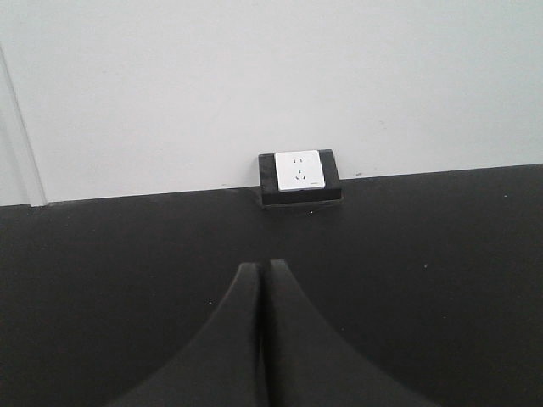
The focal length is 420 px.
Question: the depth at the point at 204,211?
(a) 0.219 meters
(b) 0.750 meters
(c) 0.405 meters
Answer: (b) 0.750 meters

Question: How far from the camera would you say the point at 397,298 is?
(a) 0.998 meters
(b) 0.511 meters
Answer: (b) 0.511 meters

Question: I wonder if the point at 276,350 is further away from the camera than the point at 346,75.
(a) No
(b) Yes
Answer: (a) No

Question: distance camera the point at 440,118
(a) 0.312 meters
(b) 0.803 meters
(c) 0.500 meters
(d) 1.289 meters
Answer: (b) 0.803 meters

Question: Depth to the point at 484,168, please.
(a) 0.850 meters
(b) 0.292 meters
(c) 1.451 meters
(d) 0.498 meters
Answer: (a) 0.850 meters

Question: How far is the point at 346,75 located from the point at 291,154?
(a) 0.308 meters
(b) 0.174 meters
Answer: (b) 0.174 meters

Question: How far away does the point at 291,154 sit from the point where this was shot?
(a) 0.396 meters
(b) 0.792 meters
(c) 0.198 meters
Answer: (b) 0.792 meters

